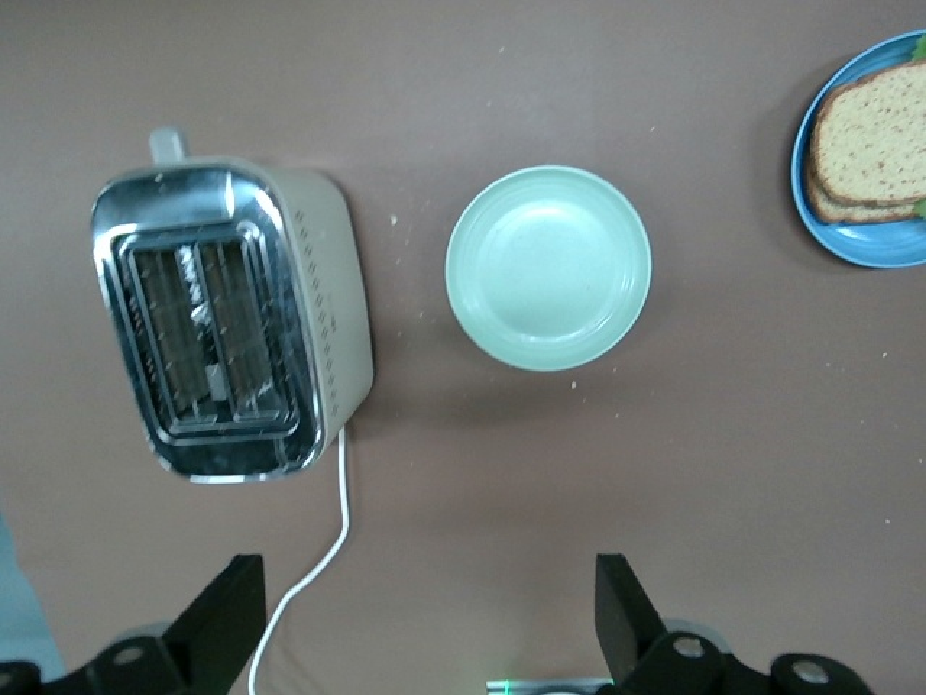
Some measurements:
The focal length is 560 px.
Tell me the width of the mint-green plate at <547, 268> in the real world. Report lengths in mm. 198 millimetres
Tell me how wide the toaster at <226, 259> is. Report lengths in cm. 21.3 centimetres
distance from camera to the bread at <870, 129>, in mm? 472 millimetres
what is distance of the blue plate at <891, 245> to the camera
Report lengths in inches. 20.7 inches
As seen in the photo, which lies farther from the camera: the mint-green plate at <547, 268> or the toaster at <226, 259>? The mint-green plate
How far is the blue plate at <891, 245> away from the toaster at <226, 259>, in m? 0.599 metres
